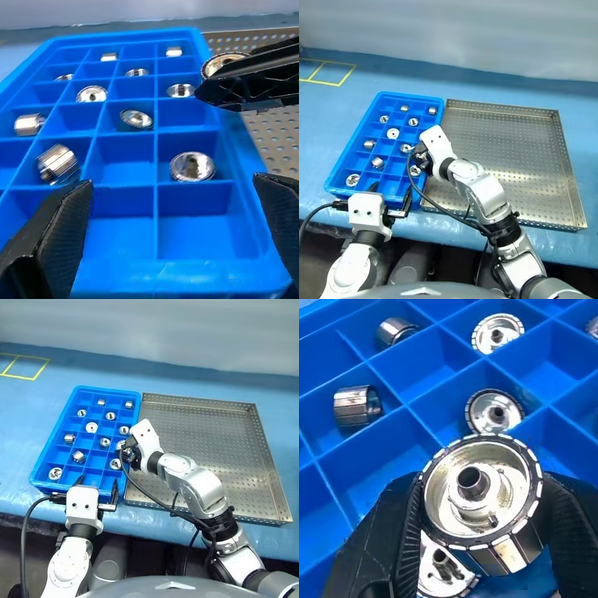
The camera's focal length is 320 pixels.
In terms of distance to the camera, between the spot at (314, 339) and the roller near (482, 499) the larger belongs to the spot at (314, 339).
The distance between the lens and the spot at (480, 545) is 8.4 cm.
Checking the spot at (449, 366) against the spot at (492, 470), the farther from the camera turns out to be the spot at (449, 366).
The spot at (464, 357) sits 20.9 cm from the camera.
The spot at (571, 401) sits 17.3 cm from the camera.
In this image, the depth of the spot at (478, 425) is roughly 17.4 cm.
